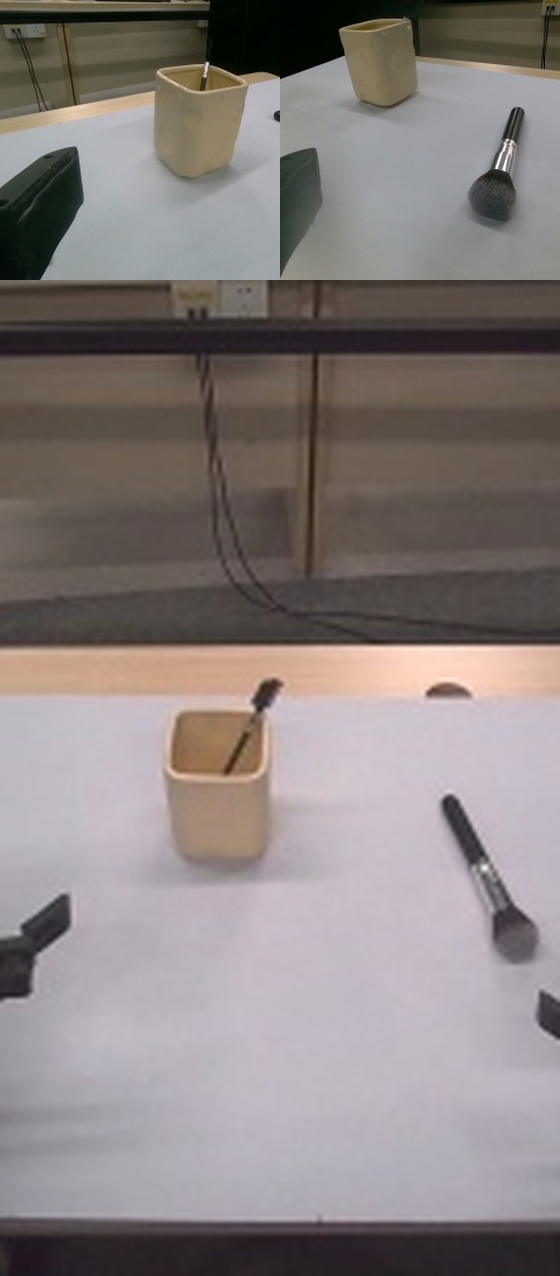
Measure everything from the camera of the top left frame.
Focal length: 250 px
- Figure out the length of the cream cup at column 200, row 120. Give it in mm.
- Approx. 138 mm
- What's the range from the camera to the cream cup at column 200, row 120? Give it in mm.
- Approx. 246 mm
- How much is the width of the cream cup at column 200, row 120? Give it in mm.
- Approx. 96 mm
